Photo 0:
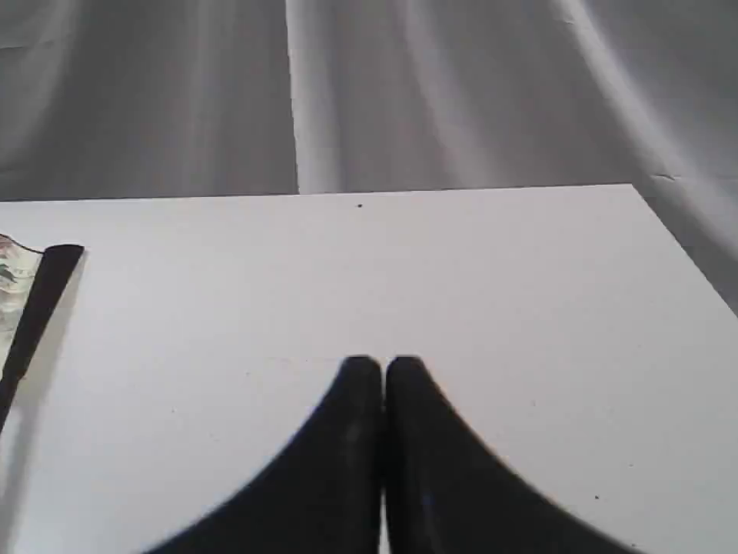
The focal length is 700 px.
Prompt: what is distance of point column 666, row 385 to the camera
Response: 43 cm.

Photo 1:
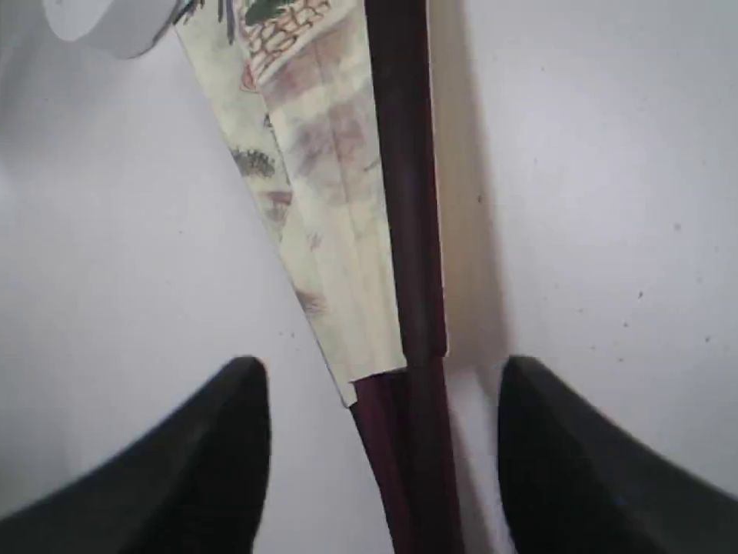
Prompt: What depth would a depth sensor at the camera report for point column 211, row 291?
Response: About 31 cm from the camera.

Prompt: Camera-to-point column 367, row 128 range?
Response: About 22 cm.

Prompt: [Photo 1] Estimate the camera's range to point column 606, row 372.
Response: 17 cm from the camera.

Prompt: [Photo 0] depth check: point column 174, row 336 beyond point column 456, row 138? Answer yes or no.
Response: No.

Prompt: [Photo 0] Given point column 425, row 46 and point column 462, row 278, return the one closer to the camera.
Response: It looks like point column 462, row 278 is nearer.

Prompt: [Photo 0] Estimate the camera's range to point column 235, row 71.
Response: Around 138 cm.

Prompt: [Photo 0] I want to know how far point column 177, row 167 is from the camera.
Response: Its depth is about 149 cm.

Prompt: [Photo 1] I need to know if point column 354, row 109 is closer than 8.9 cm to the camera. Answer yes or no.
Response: No.

